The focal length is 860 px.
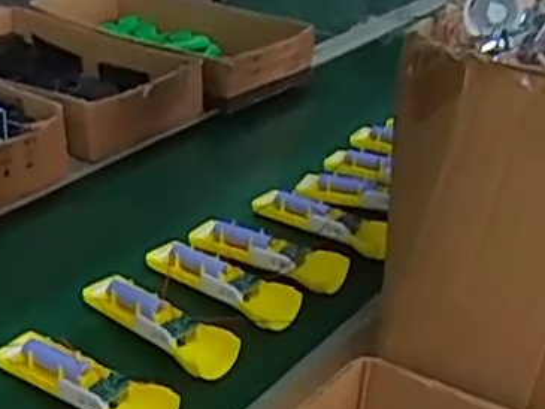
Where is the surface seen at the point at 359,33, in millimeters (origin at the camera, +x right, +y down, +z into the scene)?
(136, -273, 1416)

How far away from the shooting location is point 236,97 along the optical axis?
1.111m

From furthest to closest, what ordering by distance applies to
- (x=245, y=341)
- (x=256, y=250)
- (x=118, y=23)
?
(x=118, y=23), (x=256, y=250), (x=245, y=341)

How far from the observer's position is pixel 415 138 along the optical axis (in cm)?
62.4

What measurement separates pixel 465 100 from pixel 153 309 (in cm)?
30.9

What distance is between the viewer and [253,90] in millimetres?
1132

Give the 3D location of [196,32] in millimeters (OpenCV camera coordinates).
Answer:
(-113, -254, 1281)

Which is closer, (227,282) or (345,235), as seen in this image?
(227,282)

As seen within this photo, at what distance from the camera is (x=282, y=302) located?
750mm

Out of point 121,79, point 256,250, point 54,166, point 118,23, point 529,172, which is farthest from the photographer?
point 118,23

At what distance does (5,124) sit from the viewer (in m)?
0.916

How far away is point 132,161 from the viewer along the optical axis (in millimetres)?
1053

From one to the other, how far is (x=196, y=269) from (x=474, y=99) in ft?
1.070

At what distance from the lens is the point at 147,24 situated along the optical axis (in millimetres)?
1322

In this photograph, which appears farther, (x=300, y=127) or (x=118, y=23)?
(x=118, y=23)

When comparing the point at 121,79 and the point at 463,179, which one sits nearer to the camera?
the point at 463,179

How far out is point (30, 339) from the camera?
2.245 feet

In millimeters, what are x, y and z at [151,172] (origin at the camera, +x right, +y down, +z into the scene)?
(-152, -40, 1073)

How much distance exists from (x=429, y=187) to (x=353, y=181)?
0.290 meters

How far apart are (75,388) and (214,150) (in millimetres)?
543

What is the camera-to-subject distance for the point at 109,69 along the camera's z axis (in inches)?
46.10

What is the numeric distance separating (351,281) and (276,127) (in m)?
0.401

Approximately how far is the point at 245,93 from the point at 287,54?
8.6 centimetres
